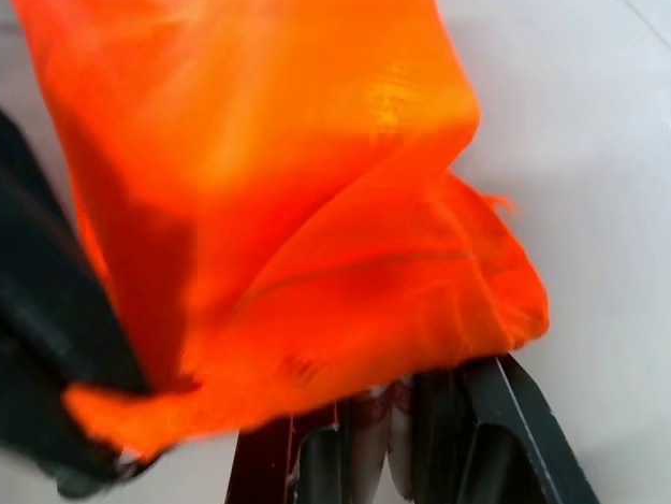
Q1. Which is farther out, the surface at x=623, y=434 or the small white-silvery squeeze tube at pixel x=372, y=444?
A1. surface at x=623, y=434

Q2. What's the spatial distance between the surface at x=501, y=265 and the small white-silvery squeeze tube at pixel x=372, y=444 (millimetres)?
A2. 47

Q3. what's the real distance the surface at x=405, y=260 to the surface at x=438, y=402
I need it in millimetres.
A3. 21

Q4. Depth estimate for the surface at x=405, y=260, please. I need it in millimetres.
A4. 65

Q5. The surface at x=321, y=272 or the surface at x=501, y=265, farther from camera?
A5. surface at x=501, y=265

